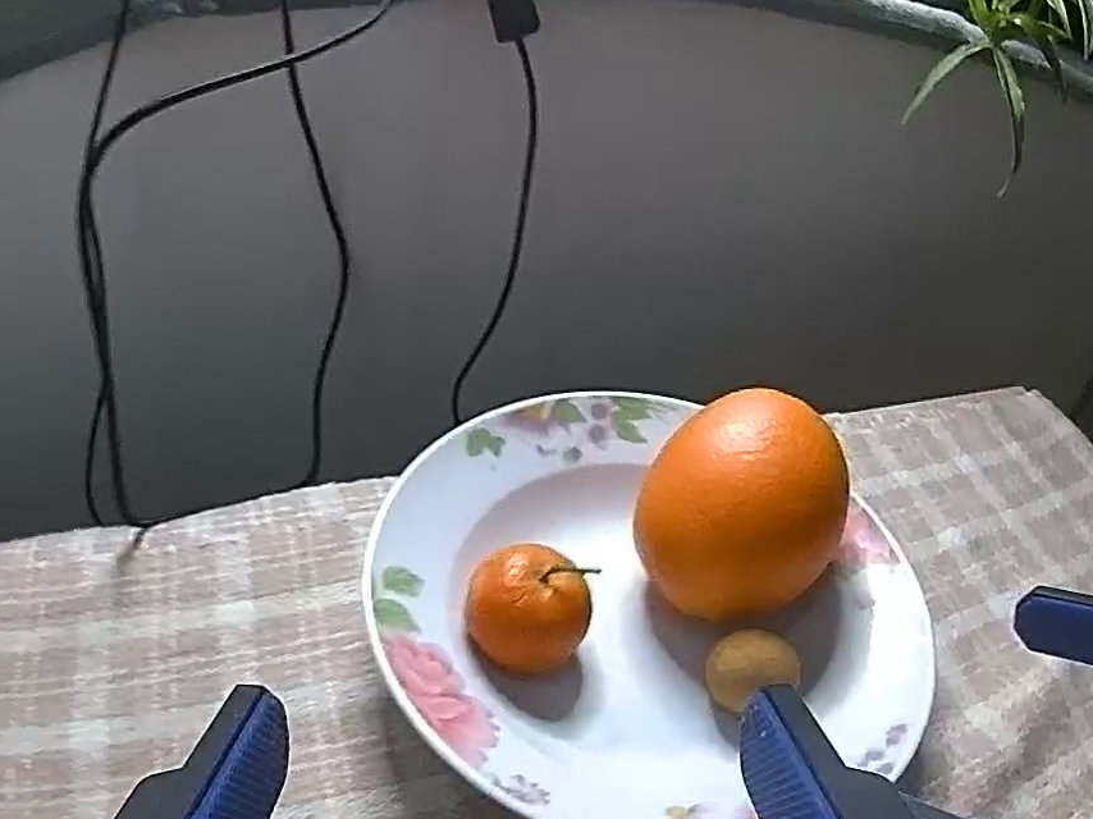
Can I get the width of the large orange located at (746, 492)?
1. 0.04 m 2. 0.07 m
Answer: 2.
